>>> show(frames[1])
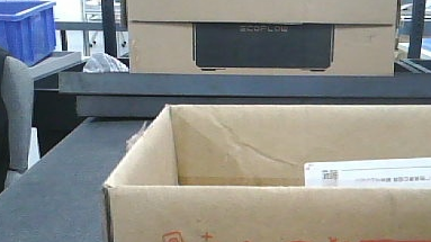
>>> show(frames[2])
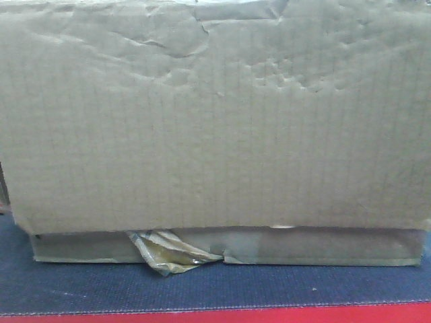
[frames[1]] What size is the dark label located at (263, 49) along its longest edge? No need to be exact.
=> about 26 centimeters
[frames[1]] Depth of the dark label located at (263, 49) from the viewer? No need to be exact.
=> about 103 centimeters
